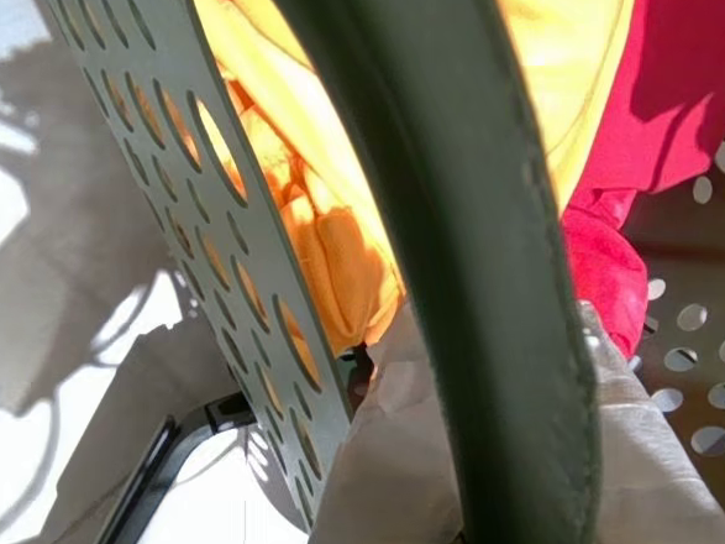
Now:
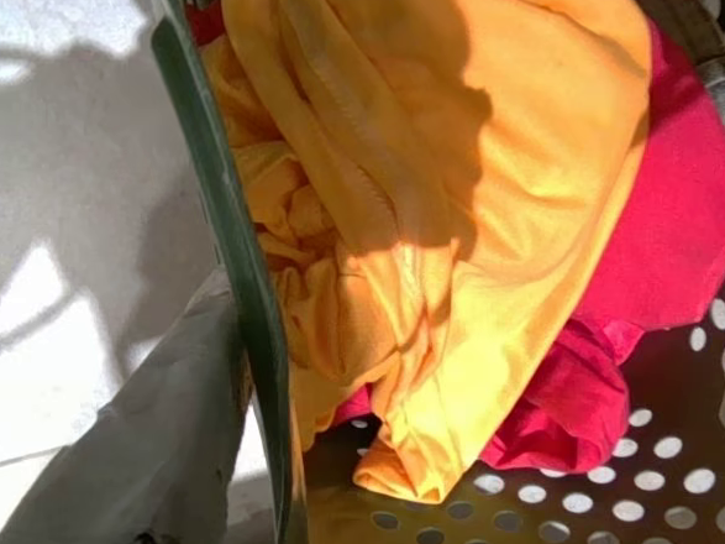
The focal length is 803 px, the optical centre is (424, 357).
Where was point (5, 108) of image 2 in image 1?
[80, 190]
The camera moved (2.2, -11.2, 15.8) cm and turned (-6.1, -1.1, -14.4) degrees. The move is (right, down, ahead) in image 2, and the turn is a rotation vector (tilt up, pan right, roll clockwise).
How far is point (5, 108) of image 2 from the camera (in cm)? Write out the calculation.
Match in image 1: (80, 190)
Lens distortion: small
Without the rotation = (80, 190) rotated by (6.1, 1.1, 14.4) degrees = (151, 19)
Parallax in x = 151 - 5 = 146 px
Pixels from centre = 151 - 424 = -273 px
Depth = (focal length · move right - pixels from centre · move ahead) / parallax = (803 · 2.2 - (-273) · 15.8) / 146 = (1766.6 - (-4313.4)) / 146 = 6080 / 146 = 41.6 cm
